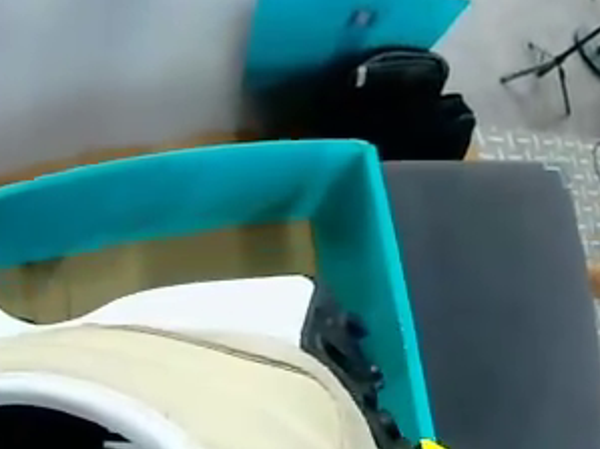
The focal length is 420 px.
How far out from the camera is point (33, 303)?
0.292 m

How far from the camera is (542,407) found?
1.170 ft

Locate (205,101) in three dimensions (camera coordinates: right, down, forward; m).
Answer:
(-0.238, -0.304, 0.993)

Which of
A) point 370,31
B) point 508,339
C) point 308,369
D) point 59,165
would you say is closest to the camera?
point 308,369

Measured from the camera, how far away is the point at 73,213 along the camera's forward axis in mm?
240

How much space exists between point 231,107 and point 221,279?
799 millimetres

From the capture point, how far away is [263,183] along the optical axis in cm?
26.5

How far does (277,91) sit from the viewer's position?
101.4cm

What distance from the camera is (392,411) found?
225mm

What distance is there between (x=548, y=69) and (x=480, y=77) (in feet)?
1.161

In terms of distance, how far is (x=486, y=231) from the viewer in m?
0.397

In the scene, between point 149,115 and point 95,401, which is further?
point 149,115

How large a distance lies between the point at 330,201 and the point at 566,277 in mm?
306

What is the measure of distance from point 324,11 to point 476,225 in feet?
1.845

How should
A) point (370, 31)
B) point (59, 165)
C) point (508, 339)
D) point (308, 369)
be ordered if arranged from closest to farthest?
point (308, 369) → point (508, 339) → point (370, 31) → point (59, 165)

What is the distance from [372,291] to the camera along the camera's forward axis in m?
0.236

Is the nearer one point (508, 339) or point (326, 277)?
point (326, 277)

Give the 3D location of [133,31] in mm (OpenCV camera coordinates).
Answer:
(-320, -362, 684)

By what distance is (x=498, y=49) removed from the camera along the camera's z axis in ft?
5.044

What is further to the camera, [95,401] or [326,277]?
[326,277]

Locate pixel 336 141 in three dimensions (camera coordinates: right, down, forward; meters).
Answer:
(0.018, -0.045, 0.226)

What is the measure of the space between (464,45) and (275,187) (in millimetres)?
1553

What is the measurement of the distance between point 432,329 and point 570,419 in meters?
0.212
